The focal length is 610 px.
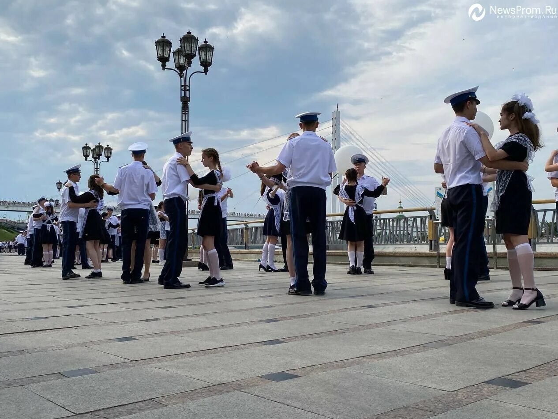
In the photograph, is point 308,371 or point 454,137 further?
point 454,137

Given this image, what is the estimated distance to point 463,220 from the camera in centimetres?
547

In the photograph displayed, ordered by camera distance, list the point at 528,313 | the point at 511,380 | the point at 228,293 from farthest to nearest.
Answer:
the point at 228,293
the point at 528,313
the point at 511,380

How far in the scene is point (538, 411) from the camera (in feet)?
7.58

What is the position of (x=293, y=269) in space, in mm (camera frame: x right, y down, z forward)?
(177, 730, 7403)

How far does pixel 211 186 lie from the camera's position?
26.0ft

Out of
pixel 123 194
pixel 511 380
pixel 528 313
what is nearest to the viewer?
pixel 511 380

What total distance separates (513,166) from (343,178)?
5.46 metres

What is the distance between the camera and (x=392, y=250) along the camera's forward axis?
45.6ft

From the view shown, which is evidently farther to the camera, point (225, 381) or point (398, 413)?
point (225, 381)

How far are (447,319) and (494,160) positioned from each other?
1489 millimetres

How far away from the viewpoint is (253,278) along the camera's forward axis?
975 centimetres

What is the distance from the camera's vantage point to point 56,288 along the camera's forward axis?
330 inches

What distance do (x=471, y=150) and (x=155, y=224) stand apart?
5.98 meters

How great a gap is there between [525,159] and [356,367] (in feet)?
9.96

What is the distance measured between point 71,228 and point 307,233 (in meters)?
5.62

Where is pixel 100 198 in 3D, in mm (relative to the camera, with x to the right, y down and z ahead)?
(-3161, -203, 10756)

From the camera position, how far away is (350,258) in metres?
10.3

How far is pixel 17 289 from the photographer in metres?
8.27

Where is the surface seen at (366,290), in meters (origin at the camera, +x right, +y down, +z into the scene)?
(1.02, 0.94, 7.08)

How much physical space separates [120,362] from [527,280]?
353 cm

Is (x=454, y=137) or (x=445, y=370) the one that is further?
(x=454, y=137)

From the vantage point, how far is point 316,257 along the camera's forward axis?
6.81m
